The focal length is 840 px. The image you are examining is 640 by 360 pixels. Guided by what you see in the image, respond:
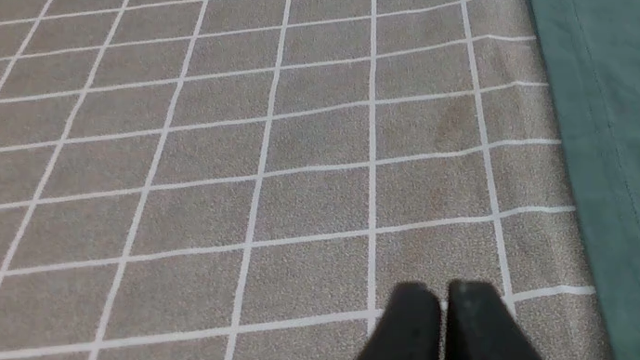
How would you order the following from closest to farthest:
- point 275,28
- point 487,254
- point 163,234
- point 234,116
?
point 487,254 → point 163,234 → point 234,116 → point 275,28

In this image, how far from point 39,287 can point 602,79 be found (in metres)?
0.244

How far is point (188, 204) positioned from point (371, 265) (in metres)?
0.087

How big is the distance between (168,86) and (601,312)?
9.49 inches

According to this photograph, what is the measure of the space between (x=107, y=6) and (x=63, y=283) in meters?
0.211

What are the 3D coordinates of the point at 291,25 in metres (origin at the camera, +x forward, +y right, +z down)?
(0.442, -0.015, -0.081)

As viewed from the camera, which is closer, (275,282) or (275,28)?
(275,282)

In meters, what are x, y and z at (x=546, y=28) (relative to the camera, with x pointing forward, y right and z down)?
(0.396, 0.110, -0.074)

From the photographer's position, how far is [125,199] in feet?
1.189

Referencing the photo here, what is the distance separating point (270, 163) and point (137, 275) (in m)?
0.072

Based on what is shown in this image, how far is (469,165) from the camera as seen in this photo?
336 millimetres

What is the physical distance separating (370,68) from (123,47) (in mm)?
139

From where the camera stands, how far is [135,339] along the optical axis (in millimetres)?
305

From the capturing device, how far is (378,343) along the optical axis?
0.317ft

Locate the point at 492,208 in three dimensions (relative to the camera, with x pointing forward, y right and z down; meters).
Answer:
(0.315, 0.066, 0.011)

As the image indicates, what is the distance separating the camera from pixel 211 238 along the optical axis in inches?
13.17

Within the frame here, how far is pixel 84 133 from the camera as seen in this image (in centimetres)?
40.3

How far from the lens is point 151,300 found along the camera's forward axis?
318mm

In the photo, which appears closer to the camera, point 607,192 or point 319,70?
point 607,192

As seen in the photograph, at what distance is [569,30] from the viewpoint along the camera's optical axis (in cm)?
39.1

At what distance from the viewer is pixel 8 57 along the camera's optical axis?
1.533ft

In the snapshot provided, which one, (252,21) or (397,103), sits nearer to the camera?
(397,103)

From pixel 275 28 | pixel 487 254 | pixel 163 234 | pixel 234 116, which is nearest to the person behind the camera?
pixel 487 254
